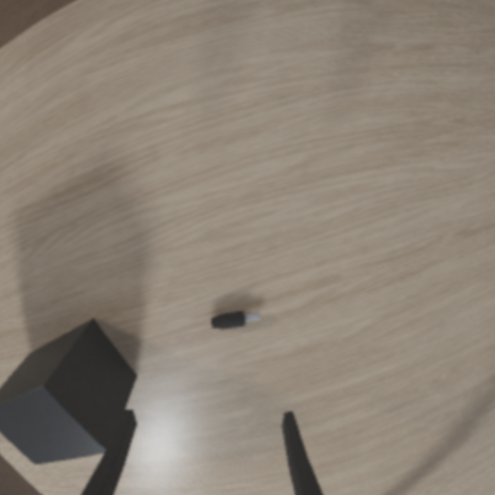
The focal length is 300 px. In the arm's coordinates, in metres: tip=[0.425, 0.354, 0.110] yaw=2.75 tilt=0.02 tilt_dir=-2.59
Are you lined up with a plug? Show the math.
Plug: pixel (233, 320)
Spot straight below the gripper: (213, 328)
Offset right in the image ≈ 0.014 m
Offset up in the image ≈ 0.008 m
Image right, in the arm's axes = (cos(yaw), sin(yaw)) = (cos(2.75), sin(2.75)) = (-0.924, 0.382)
Image up, in the arm's axes = (-sin(yaw), cos(yaw)) = (-0.382, -0.924)
Move = offset right × image right + offset up × image up = 0.014 × (-0.924, 0.382) + 0.008 × (-0.382, -0.924) = (-0.016, -0.002) m
New position = tip + move = (0.425, 0.354) + (-0.016, -0.002) = (0.409, 0.352) m
Distance to move = √((-0.016)² + (-0.002)²) = 0.016 m
Lined up (within 0.02 m)? 0.016 < 0.02, so yes
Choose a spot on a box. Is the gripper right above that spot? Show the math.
Box: pixel (65, 397)
Spot straight below the gripper: (213, 328)
Offset right in the image ≈ -0.085 m
Offset up in the image ≈ -0.009 m
Image right, in the arm's axes = (cos(yaw), sin(yaw)) = (cos(2.75), sin(2.75)) = (-0.924, 0.382)
Image up, in the arm's axes = (-sin(yaw), cos(yaw)) = (-0.382, -0.924)
Move = offset right × image right + offset up × image up = -0.085 × (-0.924, 0.382) + (-0.009) × (-0.382, -0.924) = (0.082, -0.024) m
New position = tip + move = (0.425, 0.354) + (0.082, -0.024) = (0.507, 0.330) m
Distance to move = √(0.082² + (-0.024)²) = 0.085 m
Lined up (within 0.02 m)? 0.085 ≥ 0.02, so no
